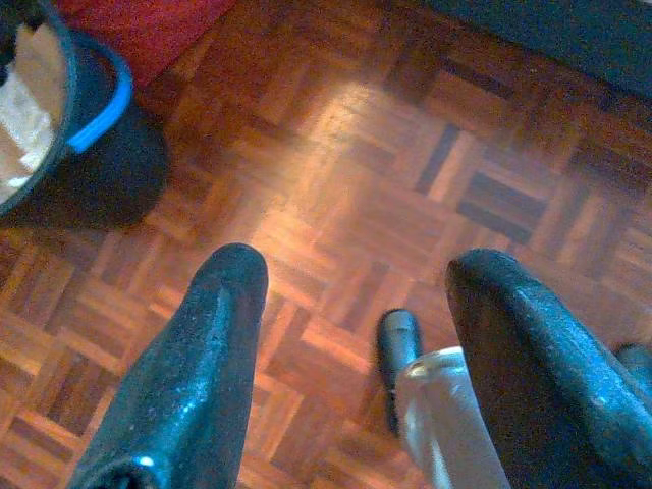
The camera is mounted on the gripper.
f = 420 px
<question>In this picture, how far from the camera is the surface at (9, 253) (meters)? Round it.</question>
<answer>0.73 meters</answer>
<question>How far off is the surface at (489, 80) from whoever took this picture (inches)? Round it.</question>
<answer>26 inches</answer>
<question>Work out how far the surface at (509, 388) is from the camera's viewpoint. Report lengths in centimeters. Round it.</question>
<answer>7 centimeters</answer>
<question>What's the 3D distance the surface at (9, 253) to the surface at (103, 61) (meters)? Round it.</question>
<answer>0.46 meters</answer>
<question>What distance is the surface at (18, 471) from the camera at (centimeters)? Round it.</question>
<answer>71 centimeters</answer>
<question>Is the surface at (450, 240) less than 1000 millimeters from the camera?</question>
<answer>yes</answer>
